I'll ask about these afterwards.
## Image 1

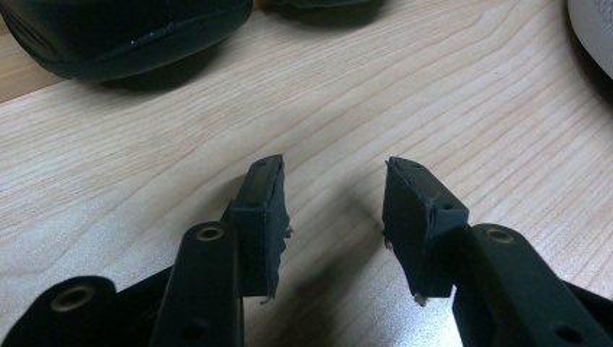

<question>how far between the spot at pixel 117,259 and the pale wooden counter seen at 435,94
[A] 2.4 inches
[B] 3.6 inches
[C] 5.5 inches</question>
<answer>[C]</answer>
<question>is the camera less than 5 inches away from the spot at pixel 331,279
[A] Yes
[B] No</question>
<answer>[A]</answer>
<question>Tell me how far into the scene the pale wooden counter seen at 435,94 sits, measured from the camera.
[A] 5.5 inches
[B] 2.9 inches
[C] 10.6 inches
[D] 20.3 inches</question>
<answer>[A]</answer>
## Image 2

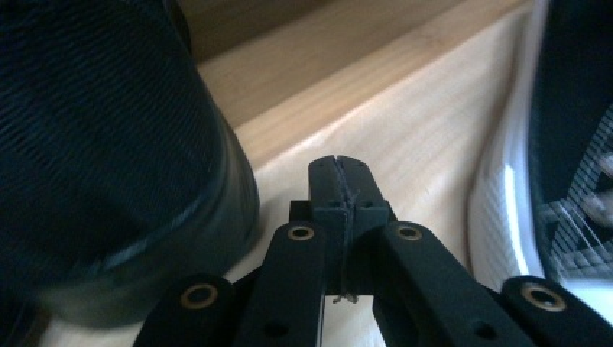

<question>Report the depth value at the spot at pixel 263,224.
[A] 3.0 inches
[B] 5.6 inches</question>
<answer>[B]</answer>
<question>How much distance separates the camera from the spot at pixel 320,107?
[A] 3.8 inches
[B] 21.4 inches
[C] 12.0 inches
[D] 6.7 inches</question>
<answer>[D]</answer>
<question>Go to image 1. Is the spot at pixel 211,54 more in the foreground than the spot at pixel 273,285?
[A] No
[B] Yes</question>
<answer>[A]</answer>
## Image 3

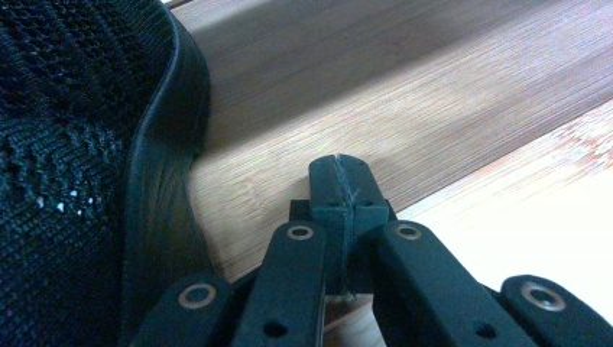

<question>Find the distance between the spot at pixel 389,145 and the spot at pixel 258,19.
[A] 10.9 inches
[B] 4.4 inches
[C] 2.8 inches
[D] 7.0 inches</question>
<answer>[B]</answer>
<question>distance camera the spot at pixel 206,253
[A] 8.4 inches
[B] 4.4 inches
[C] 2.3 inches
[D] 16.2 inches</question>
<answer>[B]</answer>
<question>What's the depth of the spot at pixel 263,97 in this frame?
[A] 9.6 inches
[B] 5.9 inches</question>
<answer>[B]</answer>
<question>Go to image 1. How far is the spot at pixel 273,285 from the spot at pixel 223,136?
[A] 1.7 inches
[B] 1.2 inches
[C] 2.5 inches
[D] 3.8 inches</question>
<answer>[C]</answer>
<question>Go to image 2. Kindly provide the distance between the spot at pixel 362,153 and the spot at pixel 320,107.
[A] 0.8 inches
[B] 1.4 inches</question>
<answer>[B]</answer>
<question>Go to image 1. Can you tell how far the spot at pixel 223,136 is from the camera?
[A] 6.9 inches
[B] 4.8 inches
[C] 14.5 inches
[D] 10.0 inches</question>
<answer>[B]</answer>
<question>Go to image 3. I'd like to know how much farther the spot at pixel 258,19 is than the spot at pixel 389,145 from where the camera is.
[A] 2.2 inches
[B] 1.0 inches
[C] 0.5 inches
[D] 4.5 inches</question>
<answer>[A]</answer>
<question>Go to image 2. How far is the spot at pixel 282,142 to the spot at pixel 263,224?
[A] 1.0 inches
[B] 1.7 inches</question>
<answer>[B]</answer>
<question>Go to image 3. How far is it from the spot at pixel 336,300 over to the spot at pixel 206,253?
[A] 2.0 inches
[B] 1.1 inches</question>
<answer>[A]</answer>
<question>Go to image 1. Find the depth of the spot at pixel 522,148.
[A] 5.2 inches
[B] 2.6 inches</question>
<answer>[A]</answer>
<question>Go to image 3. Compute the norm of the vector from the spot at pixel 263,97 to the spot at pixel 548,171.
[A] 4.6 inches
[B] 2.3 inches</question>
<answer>[A]</answer>
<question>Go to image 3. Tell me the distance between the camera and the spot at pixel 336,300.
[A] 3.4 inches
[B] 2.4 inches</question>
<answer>[A]</answer>
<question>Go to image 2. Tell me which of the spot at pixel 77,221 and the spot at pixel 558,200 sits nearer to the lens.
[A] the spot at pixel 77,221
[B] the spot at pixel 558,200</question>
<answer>[A]</answer>
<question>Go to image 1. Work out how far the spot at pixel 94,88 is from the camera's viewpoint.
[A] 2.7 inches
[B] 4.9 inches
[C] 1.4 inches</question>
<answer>[B]</answer>
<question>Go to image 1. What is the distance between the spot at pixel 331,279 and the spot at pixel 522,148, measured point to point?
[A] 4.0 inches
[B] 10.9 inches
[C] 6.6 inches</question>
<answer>[A]</answer>
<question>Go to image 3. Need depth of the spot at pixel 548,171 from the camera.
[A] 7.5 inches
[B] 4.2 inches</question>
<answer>[B]</answer>
